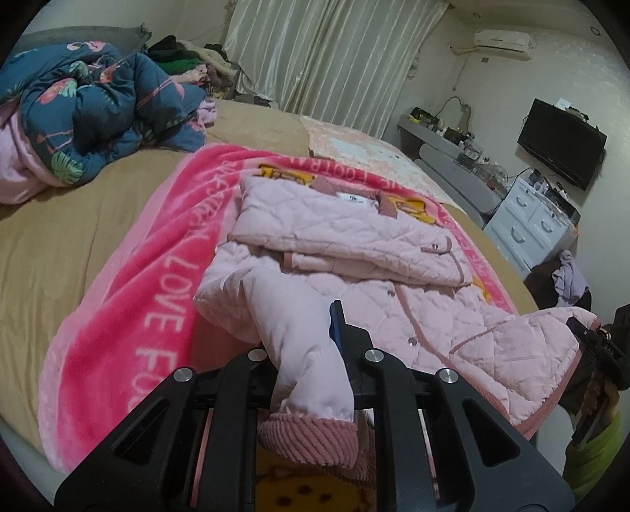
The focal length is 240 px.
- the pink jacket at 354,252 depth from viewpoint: 14 in
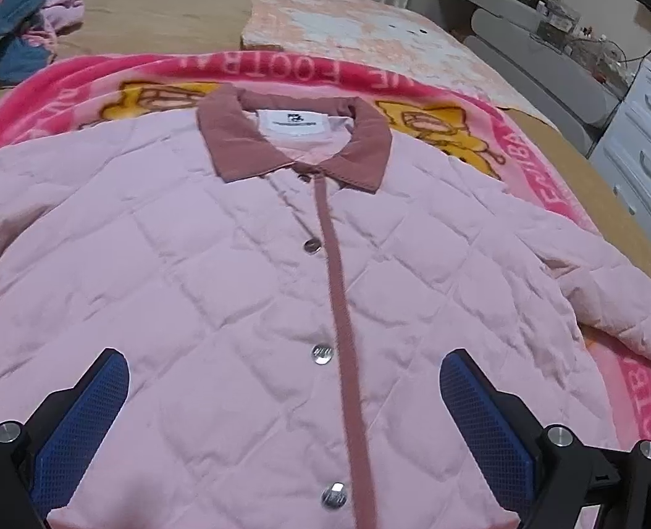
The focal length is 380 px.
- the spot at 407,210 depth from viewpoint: 15 in
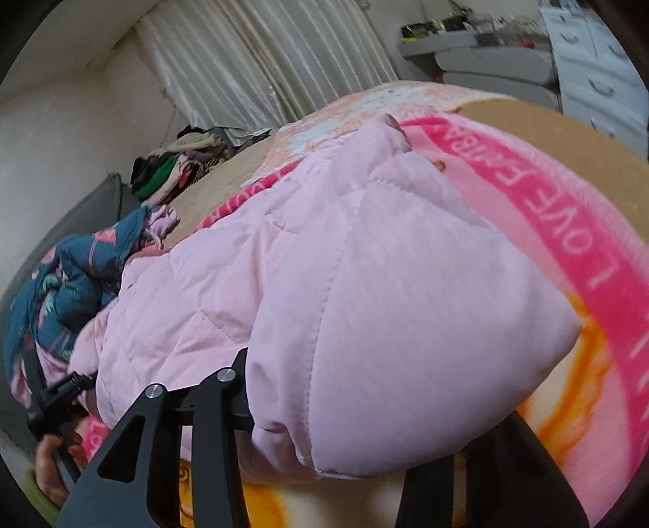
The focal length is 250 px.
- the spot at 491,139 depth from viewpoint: 11 in
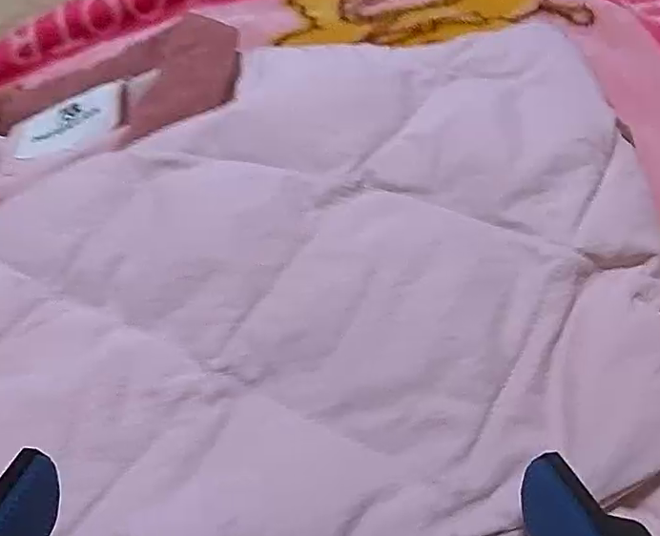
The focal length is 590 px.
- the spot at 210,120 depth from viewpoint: 9 in
